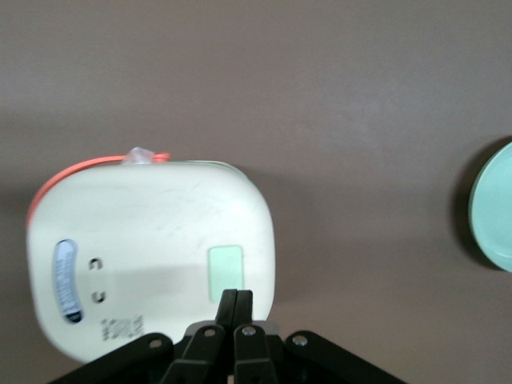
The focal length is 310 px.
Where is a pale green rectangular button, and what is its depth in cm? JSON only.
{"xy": [226, 273], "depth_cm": 22.3}
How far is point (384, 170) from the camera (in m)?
0.412
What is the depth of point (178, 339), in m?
0.221
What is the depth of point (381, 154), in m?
0.409
